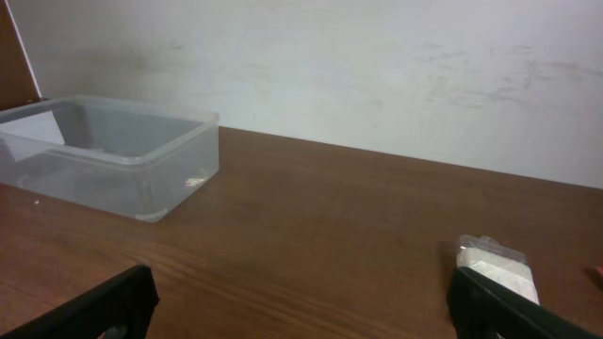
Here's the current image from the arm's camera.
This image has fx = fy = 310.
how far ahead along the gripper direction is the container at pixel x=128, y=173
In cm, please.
Roughly 25.2 centimeters
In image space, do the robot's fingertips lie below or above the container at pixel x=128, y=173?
Below
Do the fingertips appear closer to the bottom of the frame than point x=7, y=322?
No
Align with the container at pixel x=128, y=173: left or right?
Left
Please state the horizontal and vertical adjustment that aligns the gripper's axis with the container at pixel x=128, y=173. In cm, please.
20.3 centimeters left / 8.4 centimeters down
